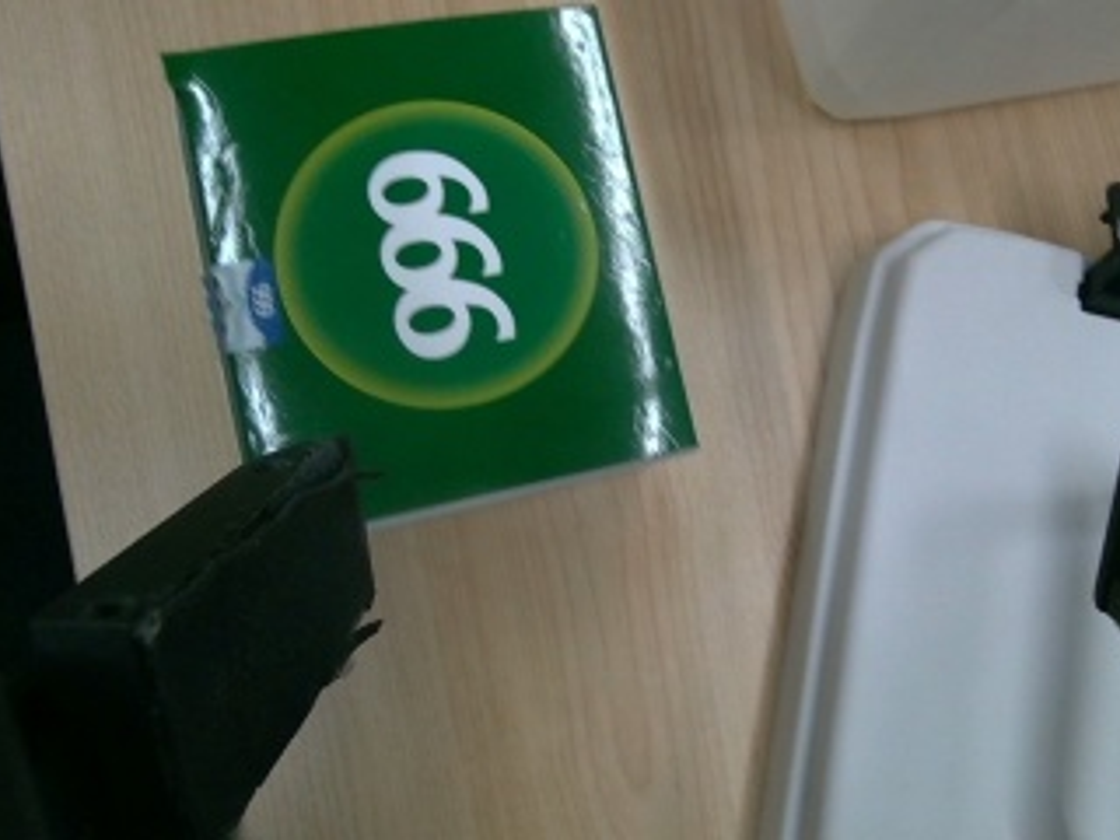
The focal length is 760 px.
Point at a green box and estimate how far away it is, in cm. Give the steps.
Pixel: (439, 306)
Edge pixels: (210, 303), (638, 211)
Apparent span = sqrt((638 - 210)^2 + (303 - 211)^2) = 438 px
Real span: about 7.4 cm
Distance from the camera = focal length * real span / apparent span = 760 * 7.4 / 438 = 12.8 cm
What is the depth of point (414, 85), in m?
0.133
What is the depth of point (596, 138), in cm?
13.8
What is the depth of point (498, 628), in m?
0.198
